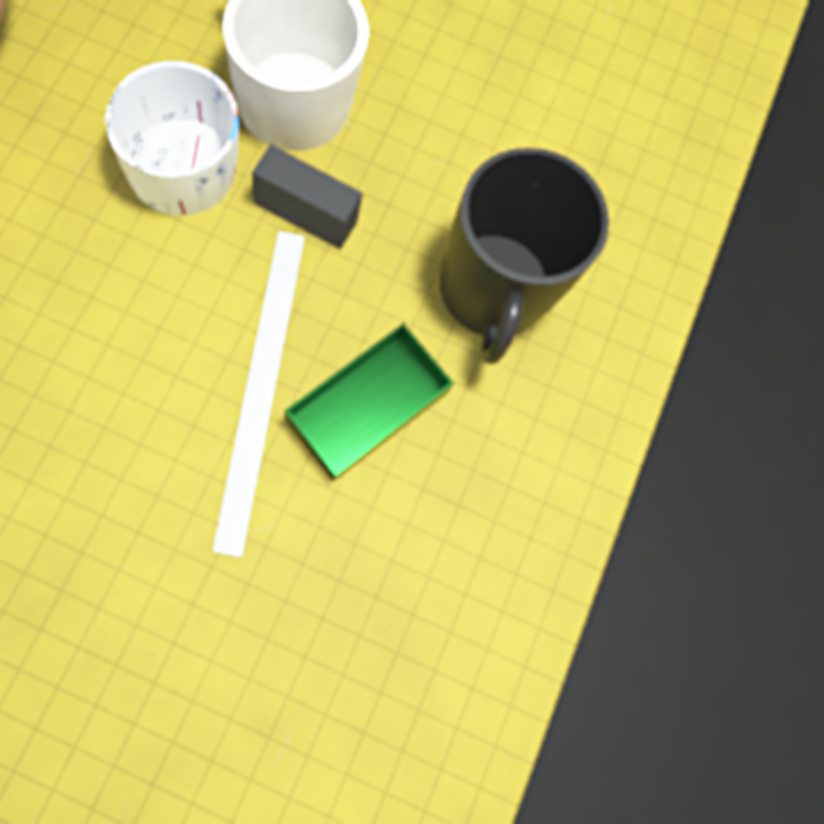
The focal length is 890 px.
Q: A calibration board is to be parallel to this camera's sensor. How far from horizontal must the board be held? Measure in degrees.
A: roughly 18°
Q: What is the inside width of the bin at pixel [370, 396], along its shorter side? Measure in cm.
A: roughly 4.6 cm
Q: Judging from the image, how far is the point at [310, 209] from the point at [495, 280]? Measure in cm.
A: roughly 13.4 cm
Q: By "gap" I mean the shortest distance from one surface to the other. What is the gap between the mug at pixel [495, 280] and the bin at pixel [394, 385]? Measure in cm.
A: roughly 2.2 cm
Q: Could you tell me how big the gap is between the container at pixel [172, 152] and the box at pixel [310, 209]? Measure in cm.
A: roughly 1.5 cm
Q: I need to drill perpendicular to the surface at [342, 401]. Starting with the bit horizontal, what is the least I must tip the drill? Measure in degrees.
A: roughly 89°
